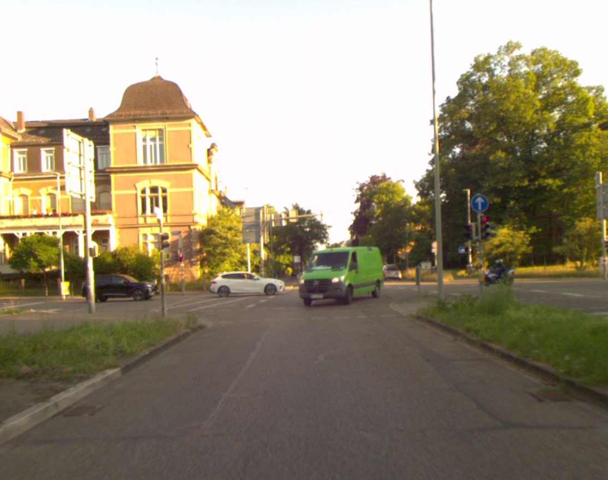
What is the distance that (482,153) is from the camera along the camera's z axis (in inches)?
2201

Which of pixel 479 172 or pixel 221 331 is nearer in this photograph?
pixel 221 331

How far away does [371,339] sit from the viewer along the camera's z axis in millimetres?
11235

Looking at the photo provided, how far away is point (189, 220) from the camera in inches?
1721

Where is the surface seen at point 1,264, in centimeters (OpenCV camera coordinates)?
(-2724, 227, 4434)

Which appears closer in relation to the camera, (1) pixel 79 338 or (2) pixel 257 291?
(1) pixel 79 338

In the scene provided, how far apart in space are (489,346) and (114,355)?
685cm

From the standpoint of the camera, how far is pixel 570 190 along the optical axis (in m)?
51.2

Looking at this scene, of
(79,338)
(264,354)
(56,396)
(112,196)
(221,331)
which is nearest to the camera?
(56,396)

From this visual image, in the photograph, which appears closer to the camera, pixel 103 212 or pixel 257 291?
pixel 257 291

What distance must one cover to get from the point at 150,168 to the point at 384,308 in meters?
31.2

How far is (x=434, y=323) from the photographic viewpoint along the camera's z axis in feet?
41.9

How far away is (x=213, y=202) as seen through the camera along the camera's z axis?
57937 mm

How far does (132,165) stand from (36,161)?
9.27 meters

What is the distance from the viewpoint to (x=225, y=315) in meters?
17.8

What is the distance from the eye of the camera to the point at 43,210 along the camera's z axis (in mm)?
45118

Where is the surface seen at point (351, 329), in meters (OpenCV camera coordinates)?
(1.21, 2.37, 12.97)

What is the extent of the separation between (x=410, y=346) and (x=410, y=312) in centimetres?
671

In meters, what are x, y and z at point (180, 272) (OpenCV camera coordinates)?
(-10.14, 2.72, 40.68)

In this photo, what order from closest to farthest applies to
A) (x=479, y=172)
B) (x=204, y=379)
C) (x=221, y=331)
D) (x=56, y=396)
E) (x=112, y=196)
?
(x=56, y=396)
(x=204, y=379)
(x=221, y=331)
(x=112, y=196)
(x=479, y=172)

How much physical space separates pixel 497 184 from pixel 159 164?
34.9 m

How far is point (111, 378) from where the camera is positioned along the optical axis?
24.7 feet

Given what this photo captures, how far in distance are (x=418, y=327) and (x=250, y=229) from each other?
27914 mm
